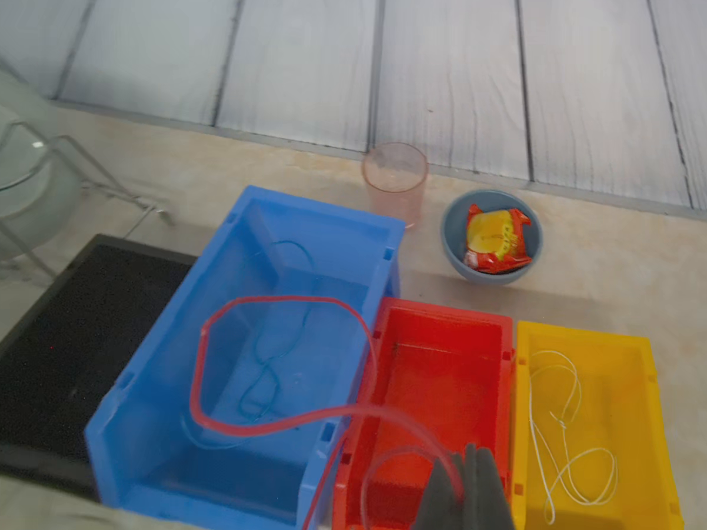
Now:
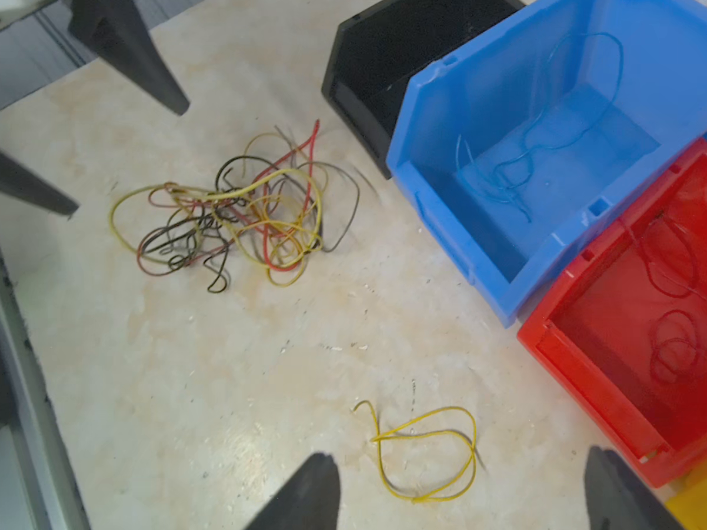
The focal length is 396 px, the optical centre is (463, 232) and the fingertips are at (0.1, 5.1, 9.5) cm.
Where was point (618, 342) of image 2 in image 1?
[411, 476]
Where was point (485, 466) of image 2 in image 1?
out of view
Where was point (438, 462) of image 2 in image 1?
out of view
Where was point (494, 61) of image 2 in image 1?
[179, 340]
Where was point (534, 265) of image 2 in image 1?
[308, 491]
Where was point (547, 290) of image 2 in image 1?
[332, 509]
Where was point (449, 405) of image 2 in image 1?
out of view
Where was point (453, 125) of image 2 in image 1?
[167, 414]
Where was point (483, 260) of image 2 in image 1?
[265, 525]
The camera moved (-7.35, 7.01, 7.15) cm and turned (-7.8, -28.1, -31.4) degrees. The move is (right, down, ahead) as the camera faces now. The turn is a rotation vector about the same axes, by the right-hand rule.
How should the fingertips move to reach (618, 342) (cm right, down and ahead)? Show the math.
In image 1: (411, 476)
Lens distortion: small, but non-square pixels can throw off triangulation
Estimated depth ≈ 29.6 cm
Right of the camera ≈ 11.6 cm
Down from the camera ≈ 7.7 cm
From the fingertips = (right, down, depth) − fingertips = (11.6, 7.7, 29.6) − (0.1, 5.1, 9.5) = (11.5, 2.6, 20.1) cm
Between the fingers? no
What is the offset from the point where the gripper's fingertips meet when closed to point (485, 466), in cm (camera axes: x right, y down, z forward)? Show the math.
In image 1: out of view, so can't triangulate
Estimated depth ≈ 27.1 cm
Right of the camera ≈ 1.5 cm
Down from the camera ≈ 14.9 cm
From the fingertips = (right, down, depth) − fingertips = (1.5, 14.9, 27.1) − (0.1, 5.1, 9.5) = (1.4, 9.8, 17.6) cm
Between the fingers? no
